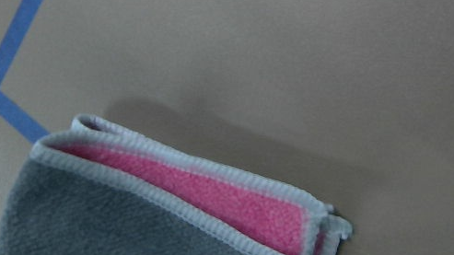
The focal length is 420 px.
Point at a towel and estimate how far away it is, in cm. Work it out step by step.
Location: (110, 208)
Edge pixels: (8, 200), (322, 202)
Size in pixels = √((322 - 8)² + (202 - 200)²) = 314 px
Actual size ≈ 11.7 cm
Distance = focal length × actual size / size in pixels = 420 × 11.7 / 314 = 15.6 cm
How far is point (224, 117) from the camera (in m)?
0.172
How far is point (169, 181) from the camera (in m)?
0.166
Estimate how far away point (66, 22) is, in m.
0.189
